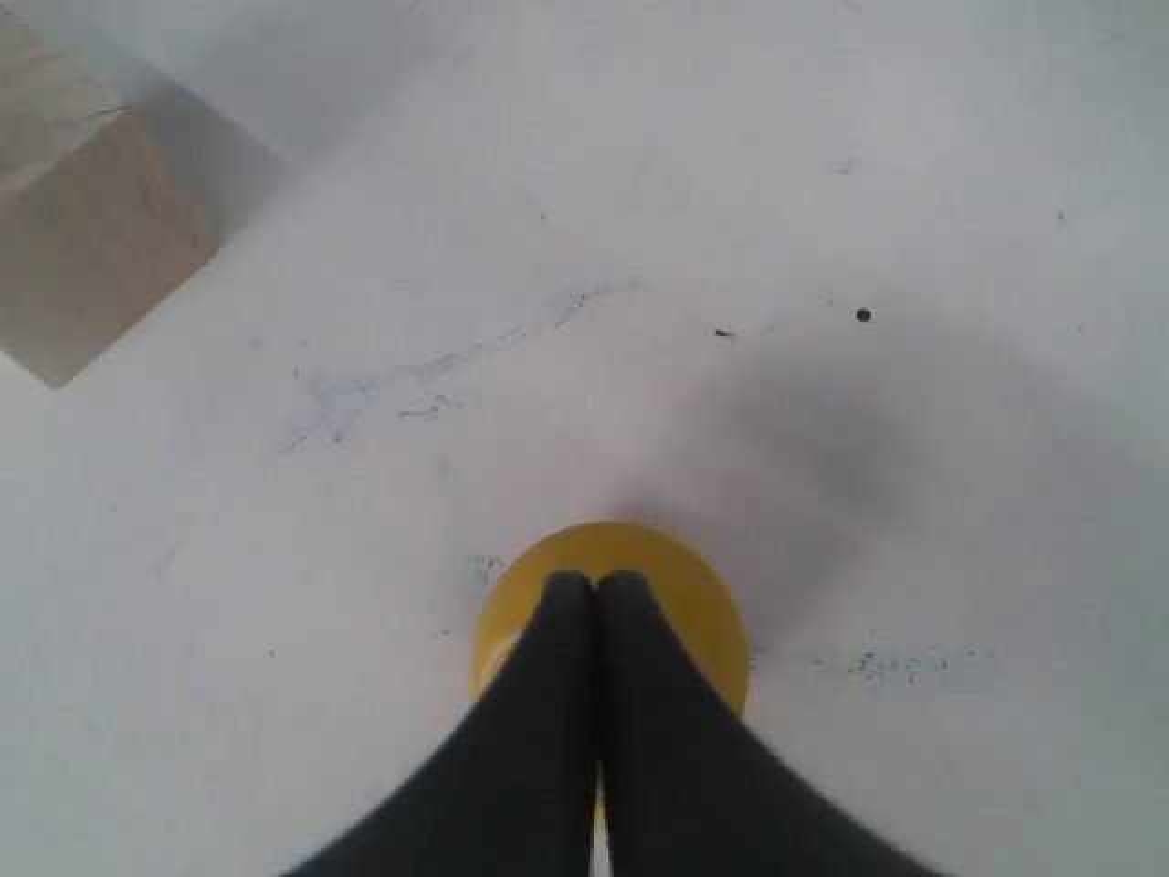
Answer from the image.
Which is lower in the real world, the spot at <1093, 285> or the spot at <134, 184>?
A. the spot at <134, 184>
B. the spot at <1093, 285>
B
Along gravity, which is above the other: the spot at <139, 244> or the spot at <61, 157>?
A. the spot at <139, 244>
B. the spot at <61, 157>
B
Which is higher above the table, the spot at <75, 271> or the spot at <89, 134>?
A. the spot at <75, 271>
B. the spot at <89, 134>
B
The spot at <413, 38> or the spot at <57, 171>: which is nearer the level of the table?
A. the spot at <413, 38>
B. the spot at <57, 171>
A
